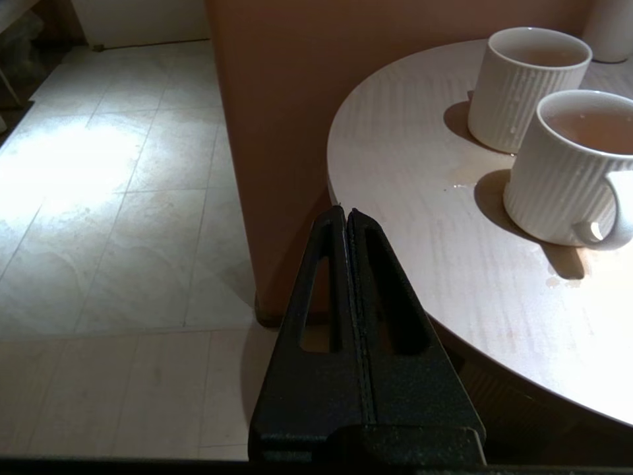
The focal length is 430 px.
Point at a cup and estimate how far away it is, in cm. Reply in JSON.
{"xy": [598, 137], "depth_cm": 35.1}
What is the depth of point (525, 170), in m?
0.332
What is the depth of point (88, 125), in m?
1.961
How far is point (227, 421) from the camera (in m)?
1.026
